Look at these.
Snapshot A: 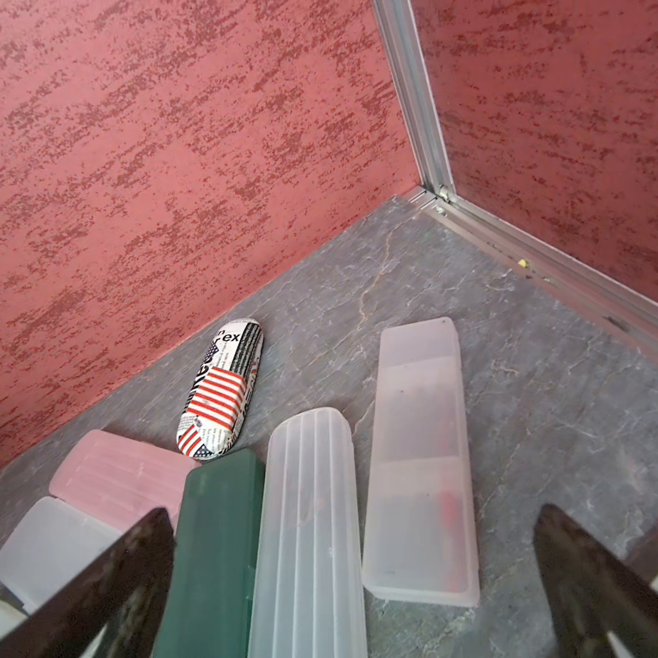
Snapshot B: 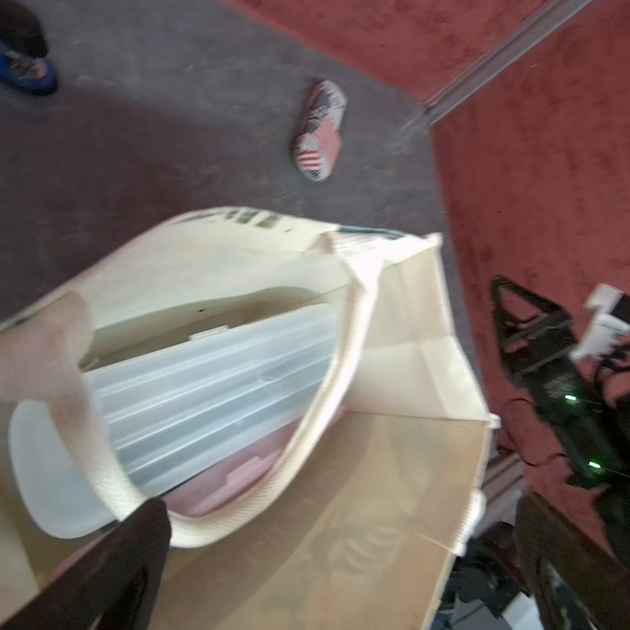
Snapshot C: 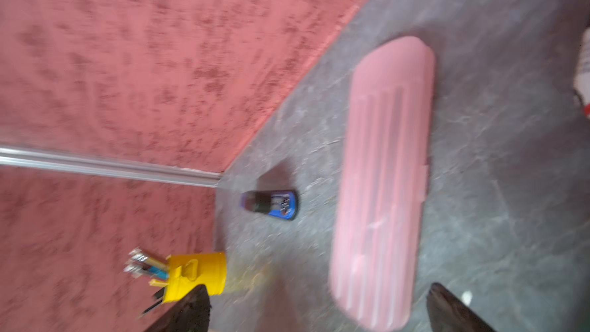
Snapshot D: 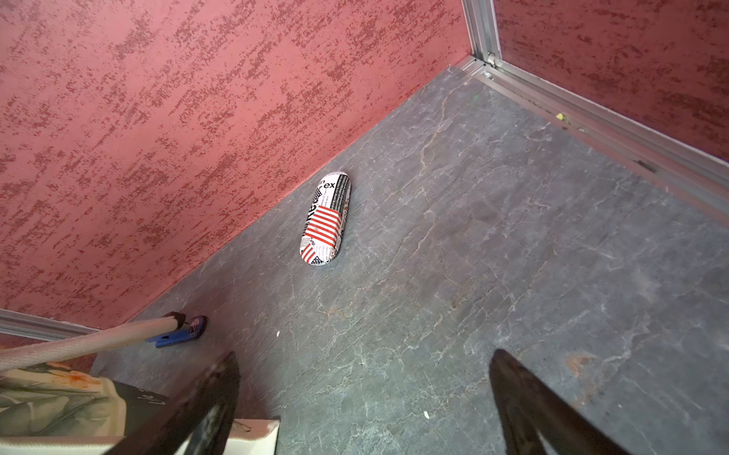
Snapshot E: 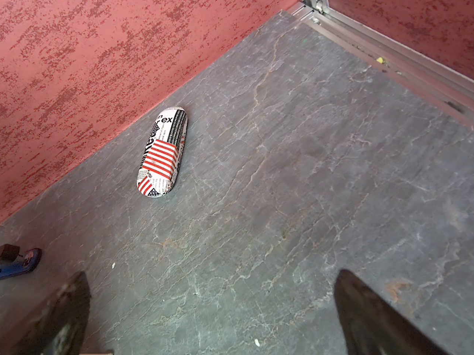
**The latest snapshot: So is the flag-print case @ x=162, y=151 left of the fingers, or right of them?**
Looks like left.

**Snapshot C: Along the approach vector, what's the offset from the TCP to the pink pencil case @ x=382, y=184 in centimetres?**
That'd be 10.2 centimeters.

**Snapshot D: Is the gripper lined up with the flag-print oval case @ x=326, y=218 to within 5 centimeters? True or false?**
False

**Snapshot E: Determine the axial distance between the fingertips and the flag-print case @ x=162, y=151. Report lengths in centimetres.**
I'd say 29.3 centimeters.

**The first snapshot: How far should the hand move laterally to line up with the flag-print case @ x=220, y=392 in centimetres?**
Probably 13.4 centimeters to the left.

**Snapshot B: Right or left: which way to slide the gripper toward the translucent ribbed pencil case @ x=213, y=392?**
Left!

